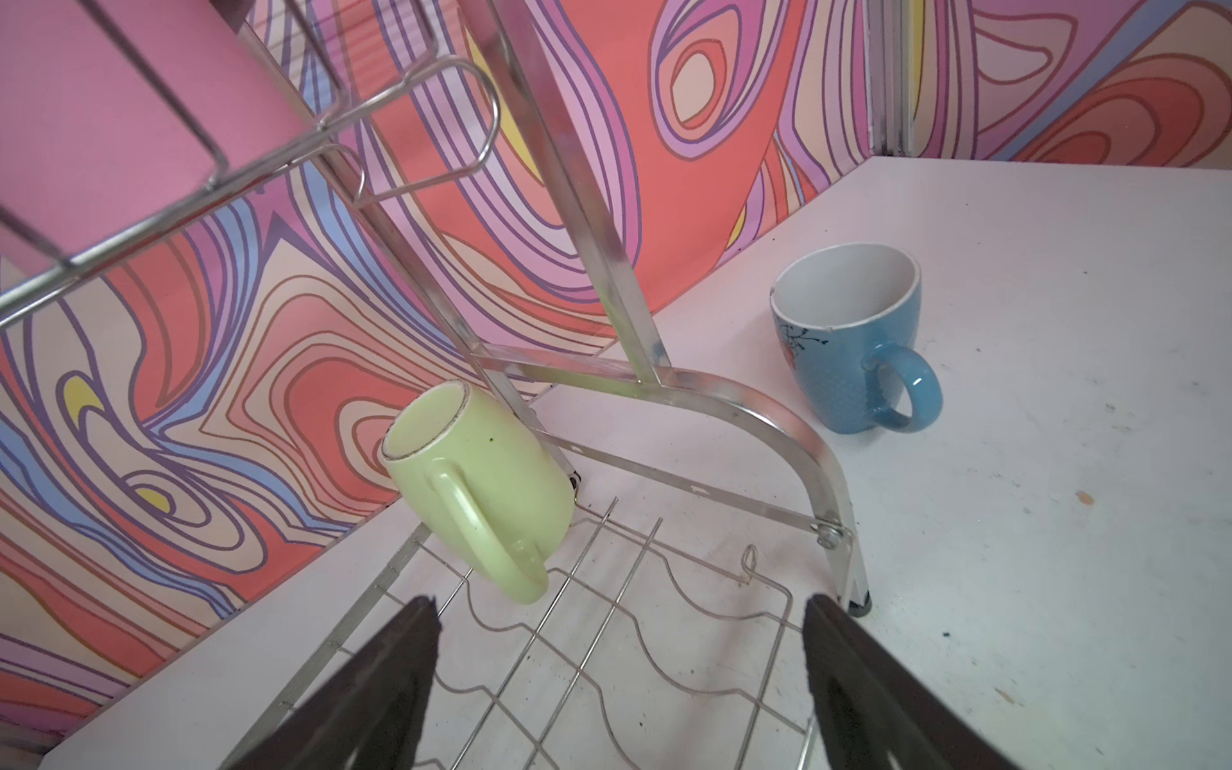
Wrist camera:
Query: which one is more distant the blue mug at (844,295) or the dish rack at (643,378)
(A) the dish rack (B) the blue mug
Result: (B)
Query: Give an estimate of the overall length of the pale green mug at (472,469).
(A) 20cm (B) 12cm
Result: (B)
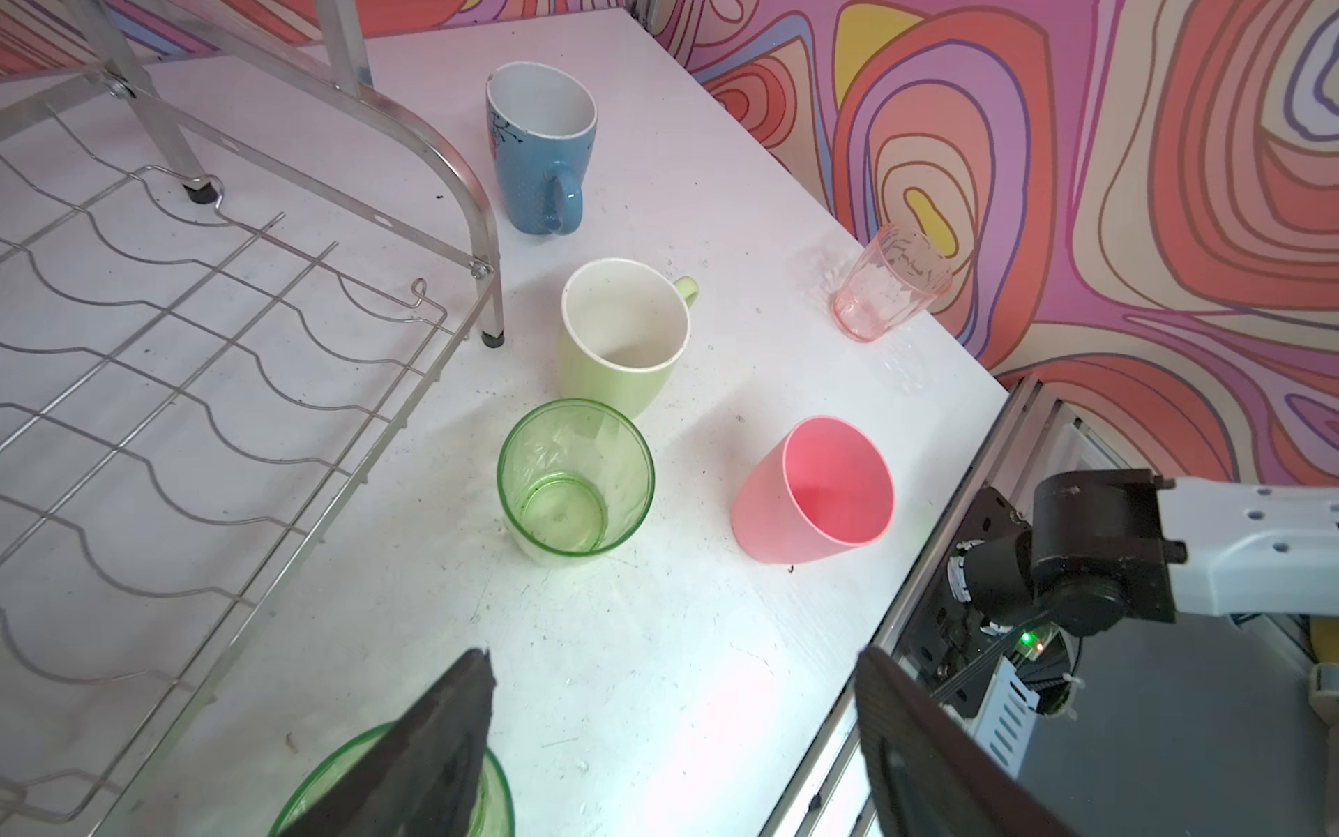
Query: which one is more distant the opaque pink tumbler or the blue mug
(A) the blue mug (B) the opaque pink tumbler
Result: (A)
